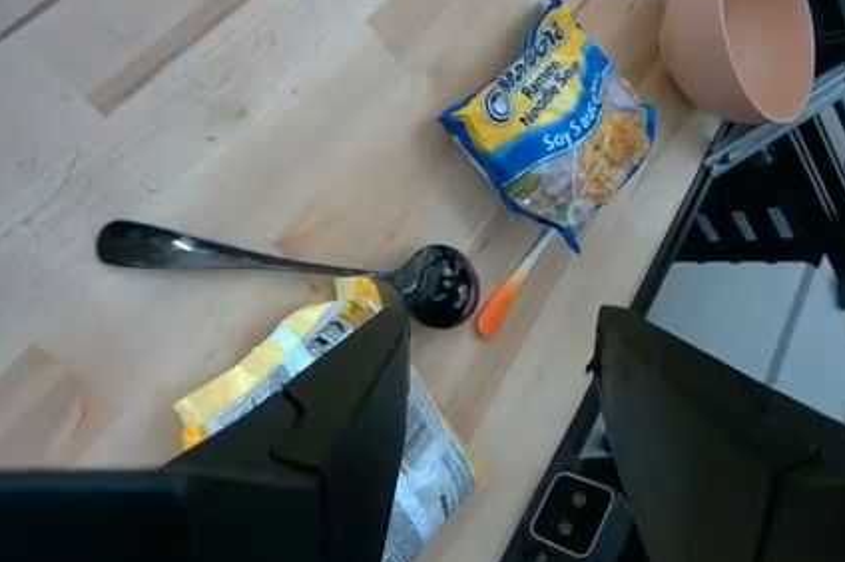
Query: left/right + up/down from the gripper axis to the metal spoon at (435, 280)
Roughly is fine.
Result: Left 2 cm, down 9 cm
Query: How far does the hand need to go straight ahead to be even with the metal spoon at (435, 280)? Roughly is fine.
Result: Approx. 22 cm
